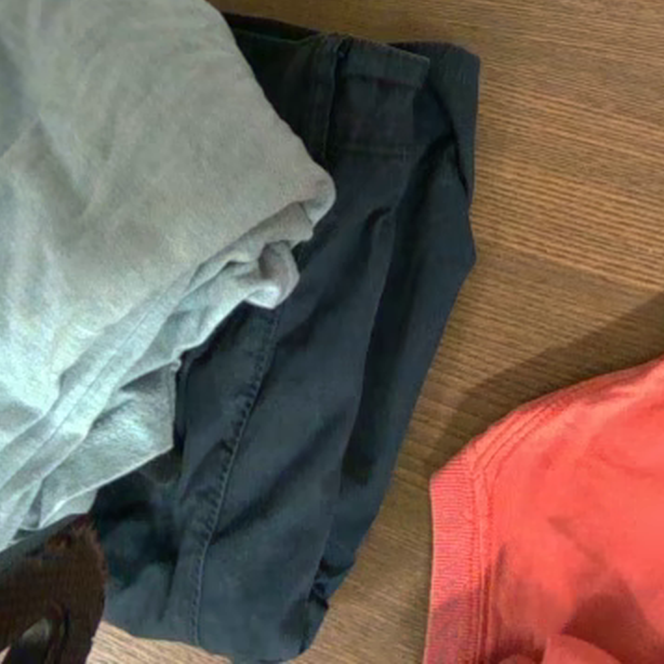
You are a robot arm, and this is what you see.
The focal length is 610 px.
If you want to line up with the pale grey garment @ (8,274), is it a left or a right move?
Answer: left
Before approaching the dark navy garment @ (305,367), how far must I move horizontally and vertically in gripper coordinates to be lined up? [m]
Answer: left 0.033m / down 0.034m
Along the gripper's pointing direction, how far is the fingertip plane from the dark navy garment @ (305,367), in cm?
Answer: 11.6cm
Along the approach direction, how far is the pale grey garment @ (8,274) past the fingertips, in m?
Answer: 0.100m
